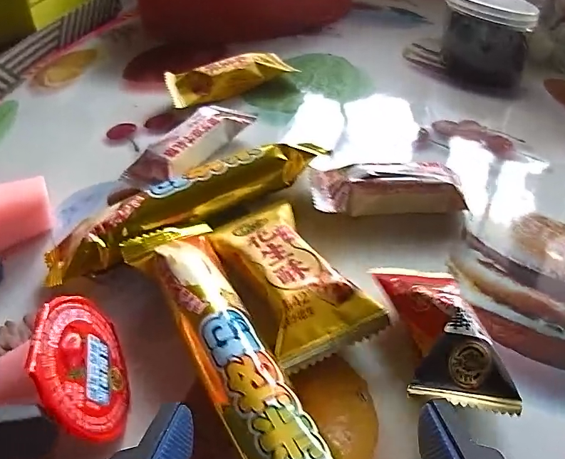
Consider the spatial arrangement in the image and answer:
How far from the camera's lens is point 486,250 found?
17.5 cm

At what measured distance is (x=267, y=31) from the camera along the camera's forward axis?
0.345 meters

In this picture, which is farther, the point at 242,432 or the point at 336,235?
the point at 336,235

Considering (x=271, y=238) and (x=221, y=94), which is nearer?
(x=271, y=238)

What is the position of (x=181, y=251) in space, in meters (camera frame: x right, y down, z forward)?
(-0.036, 0.007, 0.154)

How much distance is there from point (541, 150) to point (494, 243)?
3.71 inches

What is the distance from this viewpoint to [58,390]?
0.111m

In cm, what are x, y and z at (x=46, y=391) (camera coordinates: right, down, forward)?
(-6.9, 4.4, 10.7)

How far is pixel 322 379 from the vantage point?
140 millimetres

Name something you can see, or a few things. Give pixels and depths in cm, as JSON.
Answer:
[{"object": "long yellow snack bar", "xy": [261, 401], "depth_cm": 11.4}, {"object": "counter", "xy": [553, 450], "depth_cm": 11.2}]

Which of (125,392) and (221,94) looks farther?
(221,94)

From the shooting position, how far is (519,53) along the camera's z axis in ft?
0.889

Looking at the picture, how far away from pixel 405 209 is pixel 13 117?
0.312m

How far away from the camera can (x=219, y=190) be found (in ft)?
0.609

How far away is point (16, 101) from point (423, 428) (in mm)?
393

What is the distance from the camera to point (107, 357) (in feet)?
0.450

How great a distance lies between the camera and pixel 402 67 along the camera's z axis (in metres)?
0.299

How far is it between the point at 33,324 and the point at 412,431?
0.159 m
